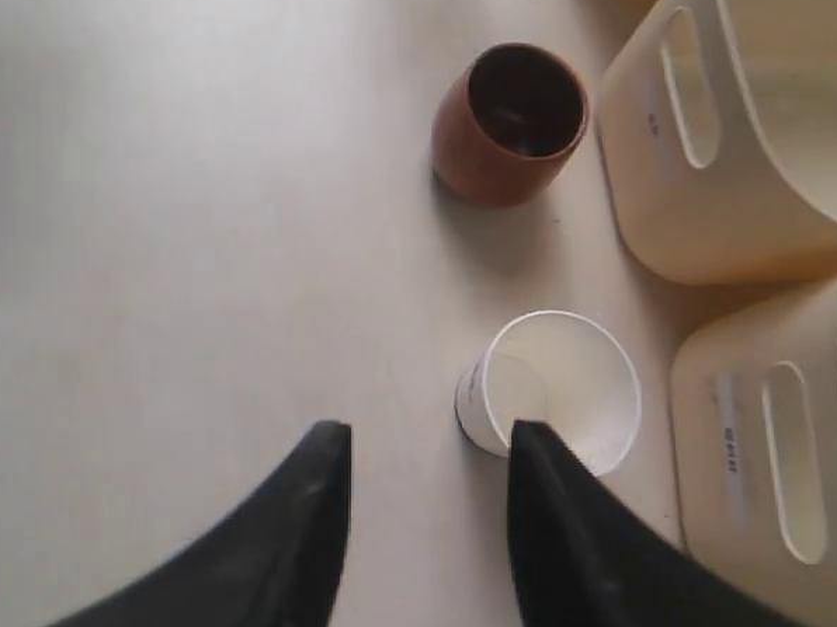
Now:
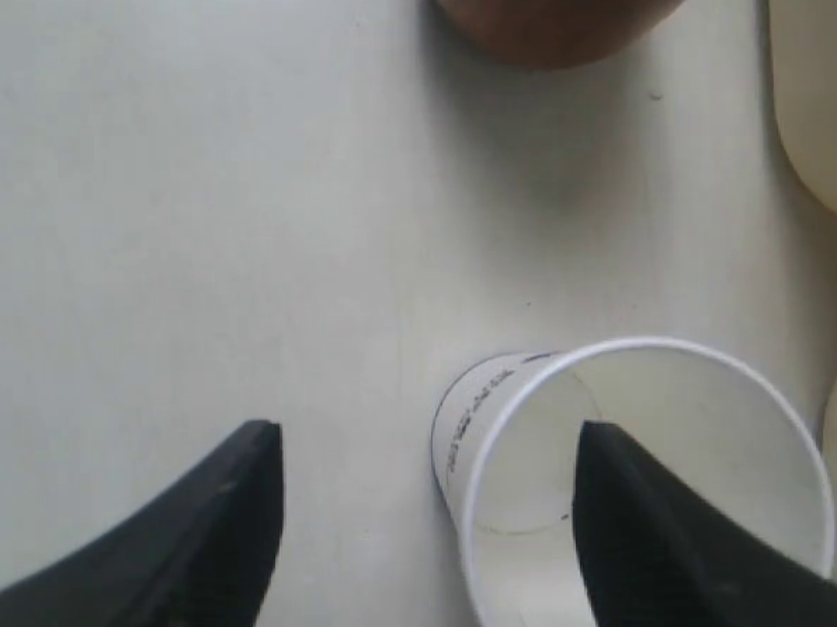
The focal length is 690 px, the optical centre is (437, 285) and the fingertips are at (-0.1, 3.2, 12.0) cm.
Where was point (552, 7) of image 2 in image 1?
[495, 178]
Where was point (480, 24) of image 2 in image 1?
[463, 187]
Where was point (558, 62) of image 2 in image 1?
[501, 204]
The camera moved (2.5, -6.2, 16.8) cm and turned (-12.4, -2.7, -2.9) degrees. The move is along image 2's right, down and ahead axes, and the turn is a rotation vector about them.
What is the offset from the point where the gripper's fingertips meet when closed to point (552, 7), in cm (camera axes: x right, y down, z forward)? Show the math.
Match in image 1: (495, 178)
Lens distortion: small, but the shift is too small to rely on once the turn is undone
Estimated depth: about 16.1 cm
Right of the camera = (x - centre x) * depth / focal length = (552 - 437) * 16.1 / 690 = 2.7 cm
Down from the camera = (y - centre y) * depth / focal length = (7 - 285) * 16.1 / 690 = -6.5 cm
From the fingertips = (right, down, depth) - fingertips = (2.7, -6.5, 16.1) - (-0.1, 3.2, 12.0) = (2.8, -9.7, 4.1) cm
Is that point where the fingertips would close? no
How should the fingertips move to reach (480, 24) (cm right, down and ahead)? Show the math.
Match in image 1: (463, 187)
Lens distortion: small, but the shift is too small to rely on once the turn is undone
Estimated depth: about 18.1 cm
Right of the camera = (x - centre x) * depth / focal length = (480 - 437) * 18.1 / 690 = 1.1 cm
Down from the camera = (y - centre y) * depth / focal length = (24 - 285) * 18.1 / 690 = -6.8 cm
From the fingertips = (right, down, depth) - fingertips = (1.1, -6.8, 18.1) - (-0.1, 3.2, 12.0) = (1.2, -10.0, 6.1) cm
Is that point where the fingertips would close? no
